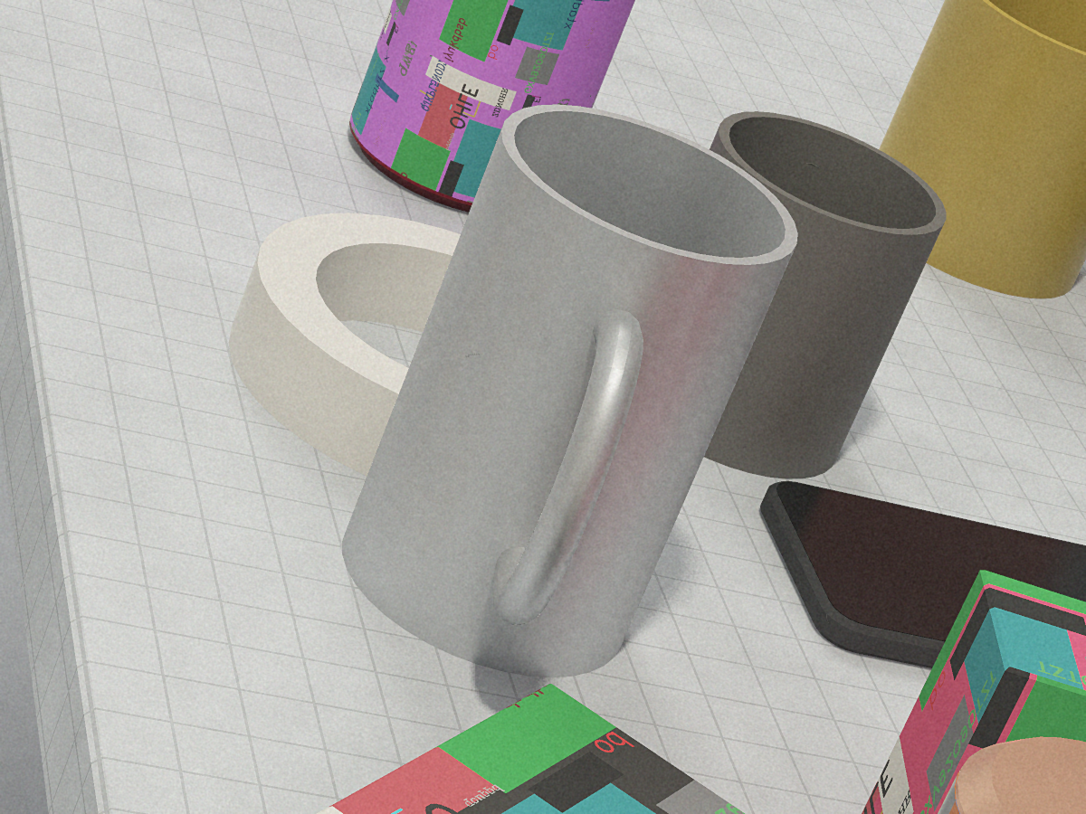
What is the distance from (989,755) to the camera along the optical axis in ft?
1.78

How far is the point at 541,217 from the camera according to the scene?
0.74m

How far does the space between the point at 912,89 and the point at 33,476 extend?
39.8 centimetres

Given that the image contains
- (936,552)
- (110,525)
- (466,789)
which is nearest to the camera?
(466,789)

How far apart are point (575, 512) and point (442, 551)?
2.37 inches

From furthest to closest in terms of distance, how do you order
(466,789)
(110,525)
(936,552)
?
(936,552), (110,525), (466,789)

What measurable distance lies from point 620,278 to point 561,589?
0.259 ft

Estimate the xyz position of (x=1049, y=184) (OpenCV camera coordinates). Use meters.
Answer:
(0.159, -0.070, 1.079)

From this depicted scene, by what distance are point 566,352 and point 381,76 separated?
270 mm

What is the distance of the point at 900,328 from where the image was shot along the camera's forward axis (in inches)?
40.99

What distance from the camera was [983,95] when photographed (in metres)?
1.07

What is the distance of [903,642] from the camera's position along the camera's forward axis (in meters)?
0.85

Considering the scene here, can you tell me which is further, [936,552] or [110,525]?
[936,552]

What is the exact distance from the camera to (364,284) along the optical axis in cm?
90.6

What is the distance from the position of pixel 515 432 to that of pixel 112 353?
0.14m

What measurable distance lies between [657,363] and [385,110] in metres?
0.27

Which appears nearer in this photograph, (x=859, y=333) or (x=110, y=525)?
(x=110, y=525)

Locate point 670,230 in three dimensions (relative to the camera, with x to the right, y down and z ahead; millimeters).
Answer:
(30, -41, 801)

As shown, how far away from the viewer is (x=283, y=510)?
810mm

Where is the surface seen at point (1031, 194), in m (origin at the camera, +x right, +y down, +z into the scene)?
(0.154, -0.067, 1.080)

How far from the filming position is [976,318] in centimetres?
107.0

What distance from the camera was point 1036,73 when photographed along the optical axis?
106.4cm
